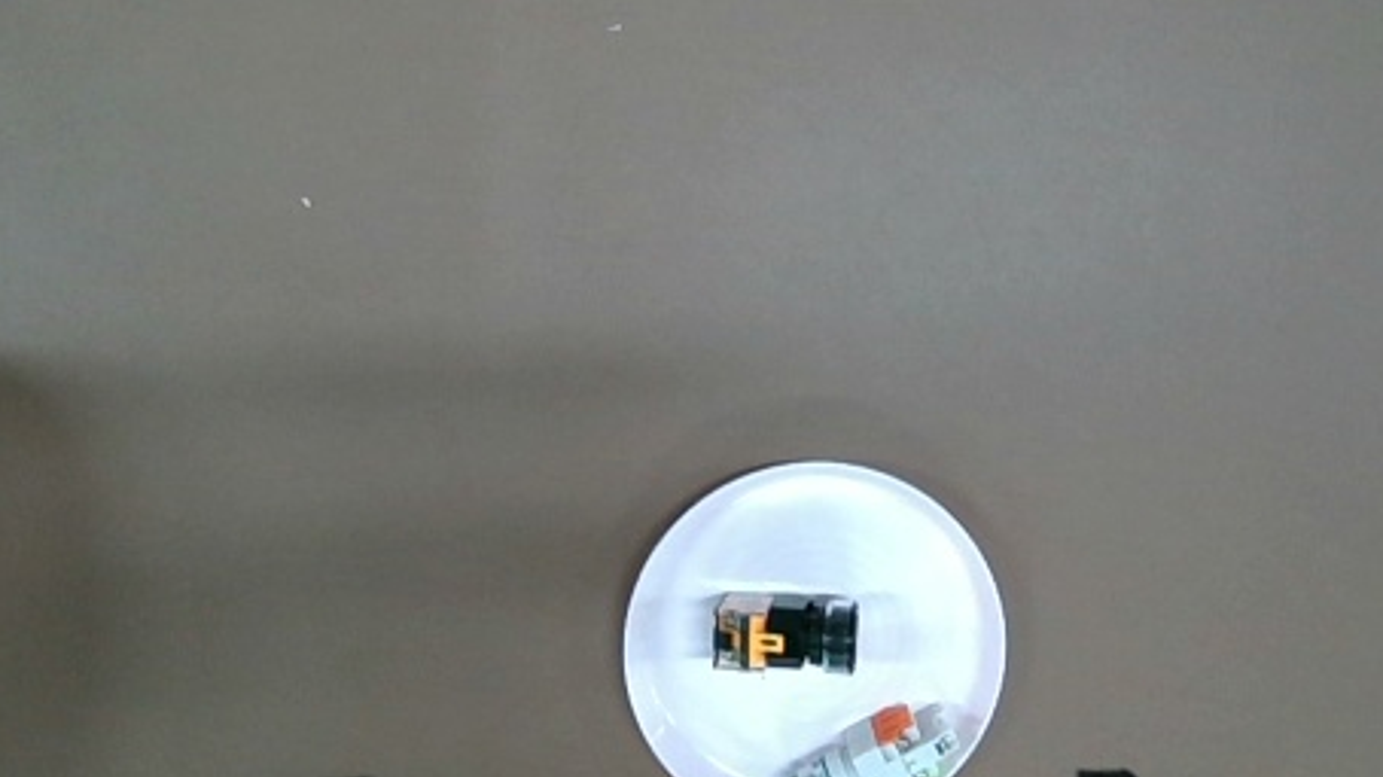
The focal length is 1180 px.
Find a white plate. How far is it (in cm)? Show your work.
Position in the image: (793, 528)
Opposite edges: (626, 649), (1003, 649)
Apparent size = 1003 - 626 = 377 px
Physical size ≈ 18.4 cm
Depth = focal length × physical size / apparent size = 1180 × 18.4 / 377 = 57.6 cm
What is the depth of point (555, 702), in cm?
58.2
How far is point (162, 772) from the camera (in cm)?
57.4
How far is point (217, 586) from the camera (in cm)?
56.9
